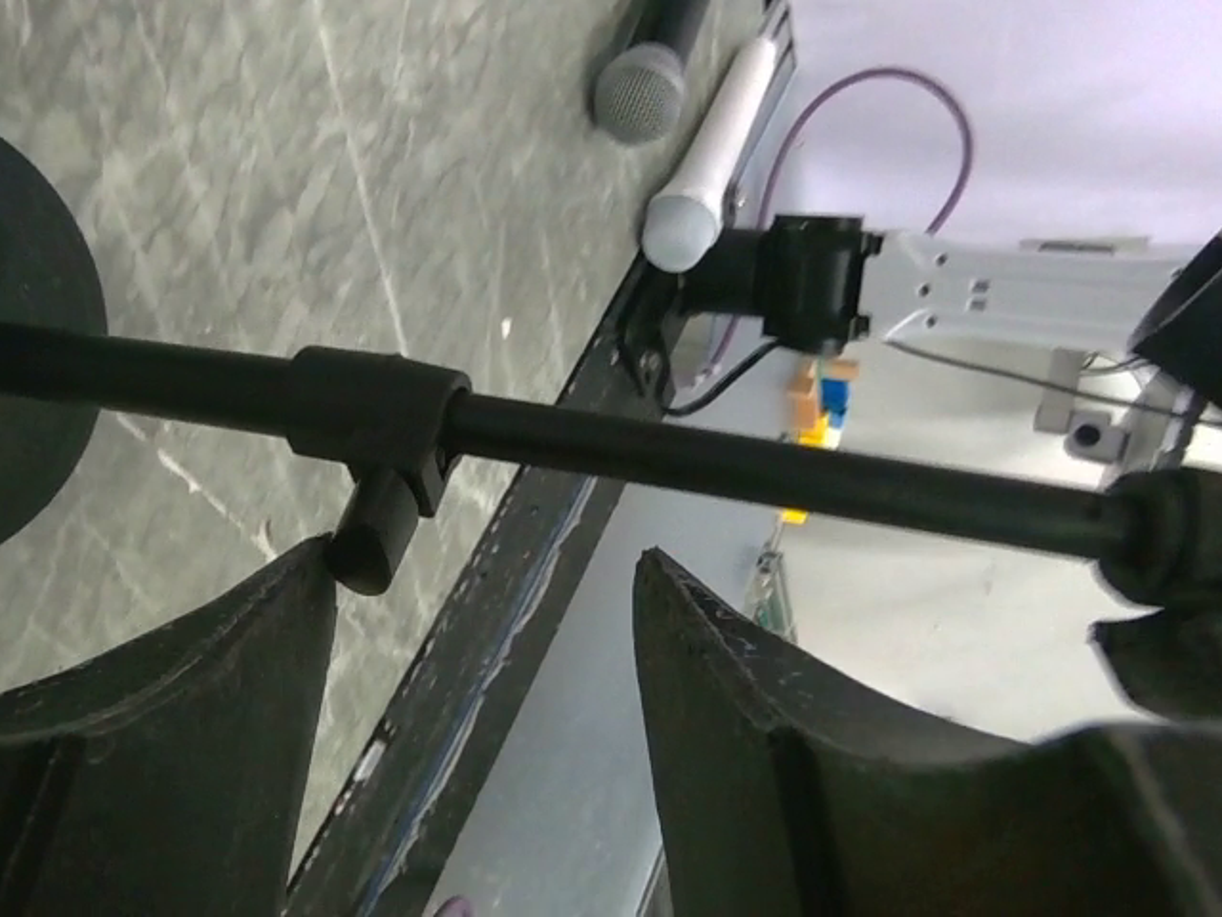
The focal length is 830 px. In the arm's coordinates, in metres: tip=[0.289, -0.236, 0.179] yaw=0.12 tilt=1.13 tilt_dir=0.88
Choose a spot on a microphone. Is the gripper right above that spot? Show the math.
Microphone: at (638, 96)
Spot straight below the gripper: (19, 448)
Error right in the image ≈ 0.325 m
Error up in the image ≈ 0.149 m
Image right, in the arm's axes = (cos(yaw), sin(yaw)) = (cos(0.12), sin(0.12)) = (0.993, 0.120)
Image up, in the arm's axes = (-sin(yaw), cos(yaw)) = (-0.120, 0.993)
Move = error right * image right + error up * image up = 0.325 * (0.993, 0.120) + 0.149 * (-0.120, 0.993) = (0.305, 0.187) m
New position = tip + move = (0.289, -0.236) + (0.305, 0.187) = (0.594, -0.049) m
Length of the move = sqrt(0.305^2 + 0.187^2) = 0.358 m
Lined up (within 0.02 m)? 0.358 >= 0.02, so no
